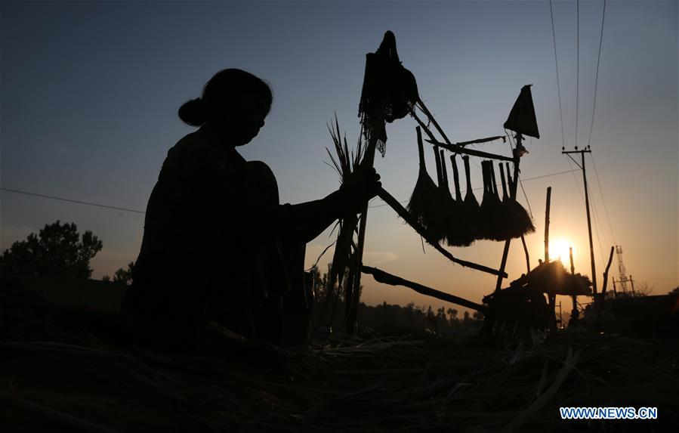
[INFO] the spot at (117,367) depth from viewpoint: 0.977 m
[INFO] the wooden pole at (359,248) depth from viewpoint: 1.854 m
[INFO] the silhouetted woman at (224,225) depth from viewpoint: 1.398 m
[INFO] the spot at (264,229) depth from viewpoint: 1.388 m
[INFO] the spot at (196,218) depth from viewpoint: 1.464 m
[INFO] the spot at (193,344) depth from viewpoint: 1.195 m
